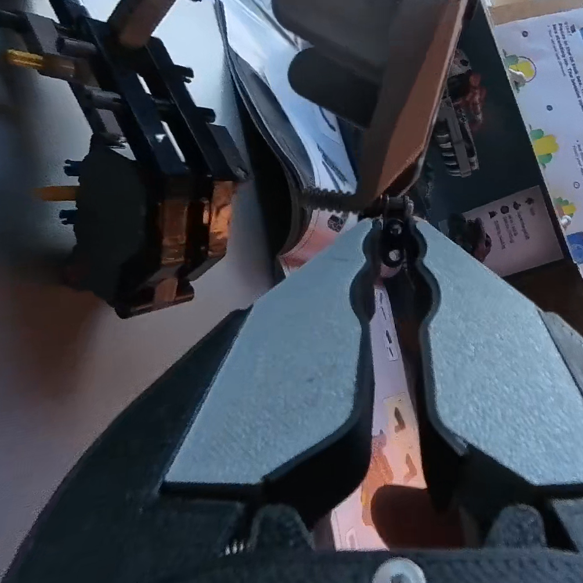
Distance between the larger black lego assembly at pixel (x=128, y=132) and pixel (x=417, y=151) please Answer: They're about 82 millimeters apart.
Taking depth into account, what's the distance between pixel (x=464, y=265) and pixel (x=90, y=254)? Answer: Somewhere around 116 millimeters.
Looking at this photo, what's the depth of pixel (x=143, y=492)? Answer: Depth: 70 millimeters.
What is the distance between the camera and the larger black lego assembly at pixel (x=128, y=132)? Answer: I'd estimate 139 millimeters.
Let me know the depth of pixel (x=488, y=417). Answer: I'd estimate 69 millimeters.
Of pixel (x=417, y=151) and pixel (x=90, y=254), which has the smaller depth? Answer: Pixel (x=417, y=151), it seems.
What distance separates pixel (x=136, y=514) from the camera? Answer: Close to 68 millimeters.
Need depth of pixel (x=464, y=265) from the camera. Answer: About 104 millimeters from the camera.
